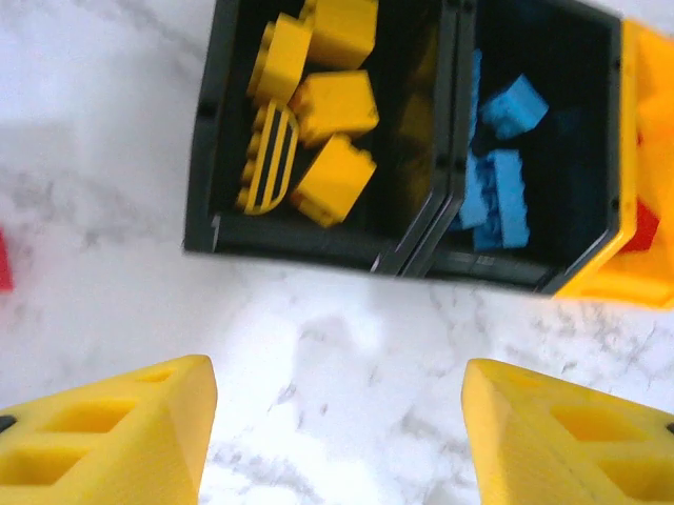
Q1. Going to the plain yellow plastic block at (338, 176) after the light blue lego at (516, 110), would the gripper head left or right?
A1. left

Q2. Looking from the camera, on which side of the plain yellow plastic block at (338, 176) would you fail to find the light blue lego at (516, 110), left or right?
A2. left

